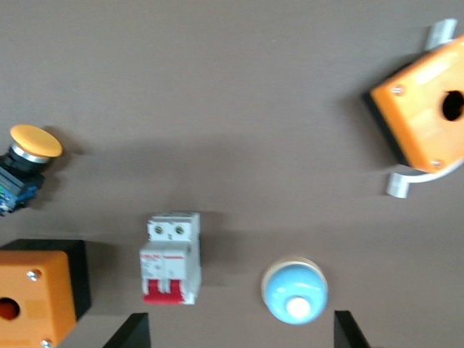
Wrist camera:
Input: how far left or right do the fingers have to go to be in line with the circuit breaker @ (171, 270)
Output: Something like 62 millimeters to the left.
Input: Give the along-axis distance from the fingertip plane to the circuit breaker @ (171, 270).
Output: Something like 96 millimeters.
